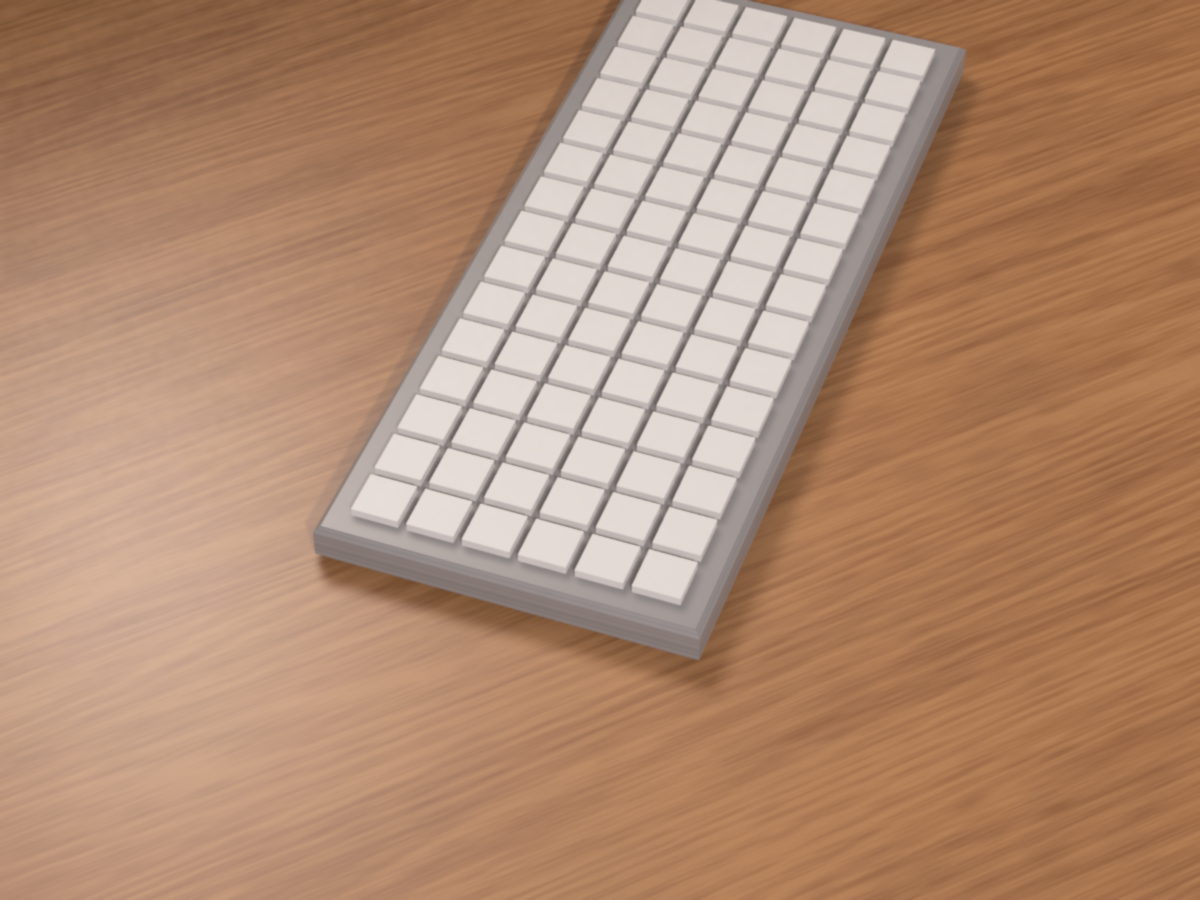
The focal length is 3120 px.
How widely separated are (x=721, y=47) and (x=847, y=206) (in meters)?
0.10

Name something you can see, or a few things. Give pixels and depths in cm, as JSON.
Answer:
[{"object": "keyboard", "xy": [648, 320], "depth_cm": 105.1}]

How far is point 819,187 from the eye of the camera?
1098 millimetres

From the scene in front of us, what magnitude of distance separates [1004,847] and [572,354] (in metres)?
0.23

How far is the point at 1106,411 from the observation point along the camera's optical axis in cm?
104.1

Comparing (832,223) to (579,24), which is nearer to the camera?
(832,223)

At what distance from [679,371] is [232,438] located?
0.15 m

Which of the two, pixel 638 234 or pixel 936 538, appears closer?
pixel 936 538

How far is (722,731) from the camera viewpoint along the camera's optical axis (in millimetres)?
950

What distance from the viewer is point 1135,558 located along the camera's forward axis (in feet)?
3.27

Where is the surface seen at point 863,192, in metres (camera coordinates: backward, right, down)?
(-1.091, 0.092, -0.090)

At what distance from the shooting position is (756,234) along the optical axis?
1077 mm

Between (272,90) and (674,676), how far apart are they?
1.038ft

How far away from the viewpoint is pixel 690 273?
3.491 feet

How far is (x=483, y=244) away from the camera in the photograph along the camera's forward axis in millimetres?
1079

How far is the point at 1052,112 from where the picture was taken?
114.6 centimetres

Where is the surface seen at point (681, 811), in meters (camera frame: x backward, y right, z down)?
(-0.929, 0.024, 0.108)

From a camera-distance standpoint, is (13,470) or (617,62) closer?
(13,470)
